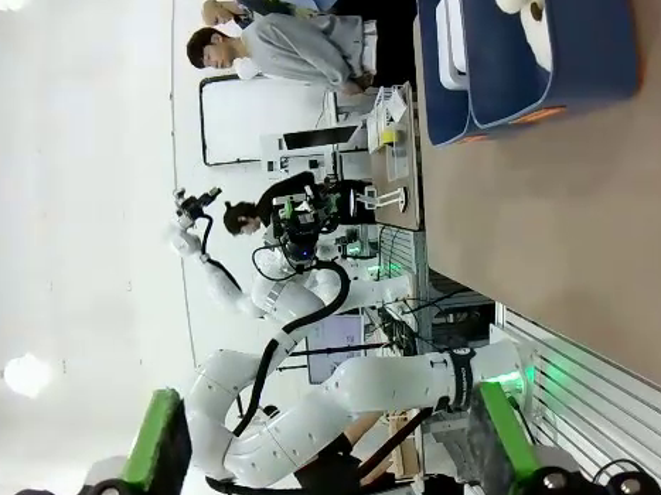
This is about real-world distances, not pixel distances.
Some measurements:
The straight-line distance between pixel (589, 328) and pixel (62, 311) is 526 centimeters.
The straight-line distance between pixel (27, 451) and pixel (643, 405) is 591 centimeters.
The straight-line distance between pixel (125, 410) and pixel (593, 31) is 538 centimeters.
